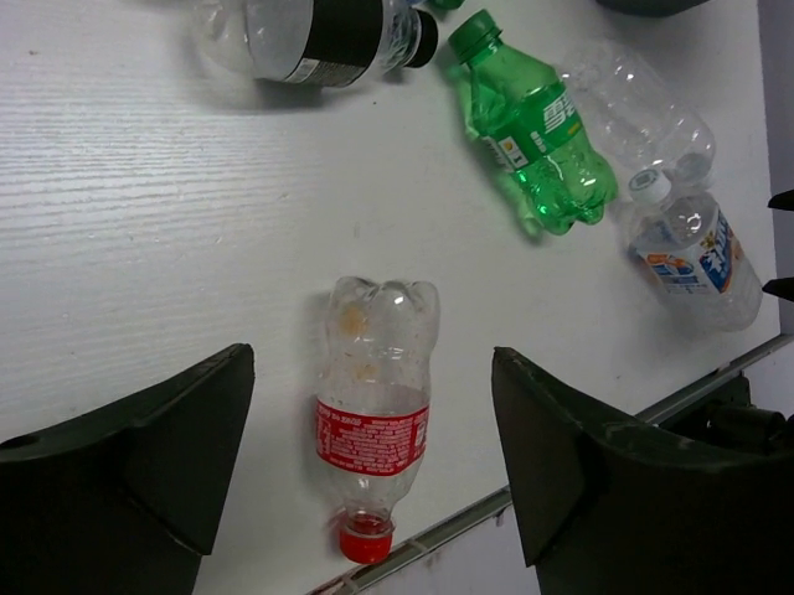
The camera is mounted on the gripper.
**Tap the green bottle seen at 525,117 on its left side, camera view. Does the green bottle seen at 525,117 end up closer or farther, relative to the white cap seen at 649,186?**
closer

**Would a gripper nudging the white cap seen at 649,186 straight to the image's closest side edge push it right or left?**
right

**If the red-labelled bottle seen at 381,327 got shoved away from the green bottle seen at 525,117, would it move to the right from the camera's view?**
no

